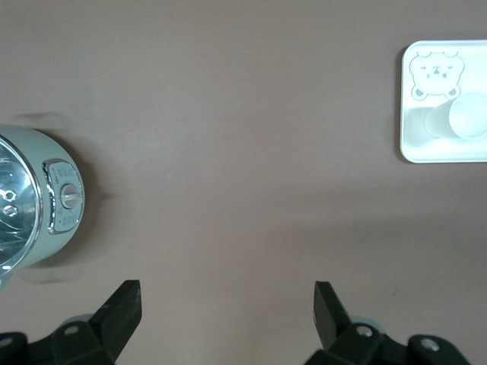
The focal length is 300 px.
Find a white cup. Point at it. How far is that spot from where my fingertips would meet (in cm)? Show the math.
Where the fingertips would meet: at (227, 297), depth ≈ 16.4 cm
White cup: at (460, 118), depth ≈ 47.2 cm
Ahead = object depth - fingertip depth = 47.2 - 16.4 = 30.8 cm
Right of the fingertips ≈ 35.8 cm
Down from the fingertips ≈ -17.2 cm
Straight-line distance = sqrt(ahead^2 + right^2 + down^2) = sqrt(30.8^2 + 35.8^2 + (-17.2)^2) = 50.3 cm
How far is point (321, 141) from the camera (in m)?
0.555
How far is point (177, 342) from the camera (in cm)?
58.3
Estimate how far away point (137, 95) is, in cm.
54.4
